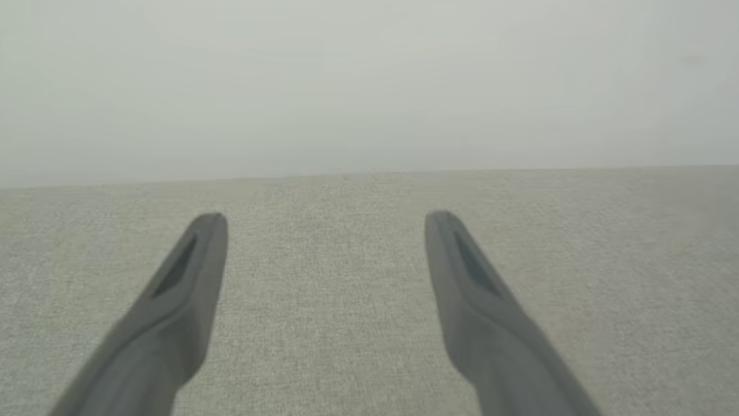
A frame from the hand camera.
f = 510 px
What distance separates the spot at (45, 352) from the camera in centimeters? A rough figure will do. 26 centimetres
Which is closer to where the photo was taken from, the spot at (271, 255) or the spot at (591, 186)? The spot at (271, 255)
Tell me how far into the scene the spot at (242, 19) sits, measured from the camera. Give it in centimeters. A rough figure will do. 52 centimetres
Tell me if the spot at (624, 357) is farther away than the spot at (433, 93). No
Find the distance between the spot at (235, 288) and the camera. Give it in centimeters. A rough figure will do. 31 centimetres
